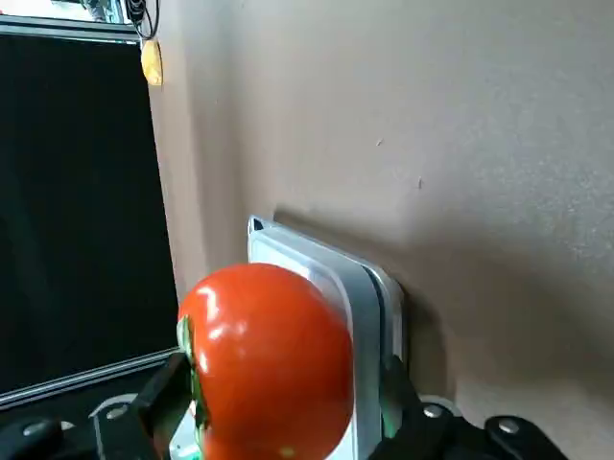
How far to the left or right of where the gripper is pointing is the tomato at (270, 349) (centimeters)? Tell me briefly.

For the tomato at (270, 349): 0.4 centimeters to the left.

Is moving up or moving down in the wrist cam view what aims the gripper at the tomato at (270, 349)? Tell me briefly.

Up, in the camera frame.

